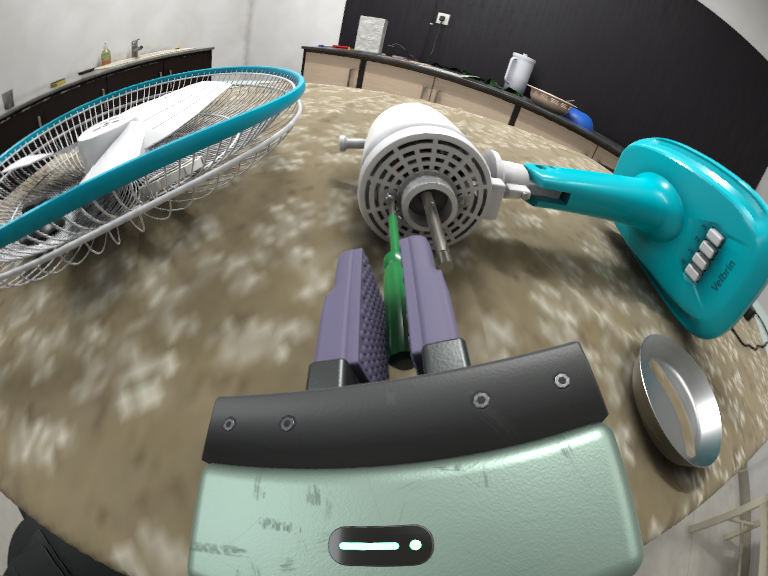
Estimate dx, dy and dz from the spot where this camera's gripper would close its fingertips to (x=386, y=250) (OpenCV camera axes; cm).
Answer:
(-0.1, -2.6, 12.0)

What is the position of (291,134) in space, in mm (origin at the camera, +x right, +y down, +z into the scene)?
(-135, -224, 407)

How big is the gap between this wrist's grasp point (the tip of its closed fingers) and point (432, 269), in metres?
0.033

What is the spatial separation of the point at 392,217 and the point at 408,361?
0.104 m

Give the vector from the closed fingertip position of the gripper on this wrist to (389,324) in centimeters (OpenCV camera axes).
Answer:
(-0.1, 1.9, -0.5)

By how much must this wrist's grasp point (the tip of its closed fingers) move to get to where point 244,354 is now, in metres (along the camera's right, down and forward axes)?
(-0.082, 0.042, 0.031)

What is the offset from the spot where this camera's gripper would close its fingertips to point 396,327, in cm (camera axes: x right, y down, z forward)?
(0.1, 2.0, -0.8)

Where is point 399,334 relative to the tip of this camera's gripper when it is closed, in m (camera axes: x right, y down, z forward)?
(0.002, 0.022, -0.012)

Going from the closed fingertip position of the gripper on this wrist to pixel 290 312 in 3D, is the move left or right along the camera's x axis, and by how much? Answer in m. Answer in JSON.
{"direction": "left", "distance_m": 0.062}

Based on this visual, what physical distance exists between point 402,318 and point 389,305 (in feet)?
0.036

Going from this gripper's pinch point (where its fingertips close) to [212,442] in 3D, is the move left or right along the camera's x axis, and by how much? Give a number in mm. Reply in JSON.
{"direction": "left", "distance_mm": 47}

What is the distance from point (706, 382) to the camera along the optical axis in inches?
7.25

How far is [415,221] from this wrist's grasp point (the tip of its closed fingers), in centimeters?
10.1

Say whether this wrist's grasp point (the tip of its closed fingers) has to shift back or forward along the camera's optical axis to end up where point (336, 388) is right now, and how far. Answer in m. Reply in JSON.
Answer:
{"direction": "back", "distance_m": 0.062}

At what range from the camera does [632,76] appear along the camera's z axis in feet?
3.933

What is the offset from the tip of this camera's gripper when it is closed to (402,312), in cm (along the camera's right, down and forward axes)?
(0.4, 1.4, -0.3)

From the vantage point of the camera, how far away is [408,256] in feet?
0.355

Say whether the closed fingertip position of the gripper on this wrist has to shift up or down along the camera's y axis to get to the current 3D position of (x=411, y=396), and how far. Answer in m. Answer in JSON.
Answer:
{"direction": "down", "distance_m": 0.027}

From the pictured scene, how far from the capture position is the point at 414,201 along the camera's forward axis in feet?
0.731
